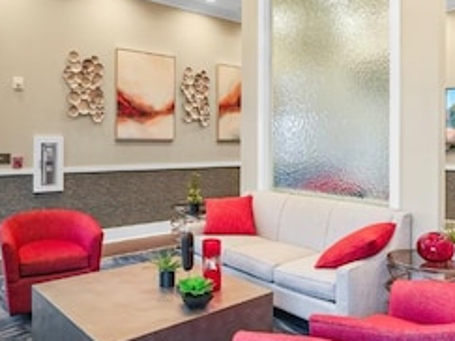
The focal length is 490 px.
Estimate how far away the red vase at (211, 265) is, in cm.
286.1
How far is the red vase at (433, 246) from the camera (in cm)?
283.4
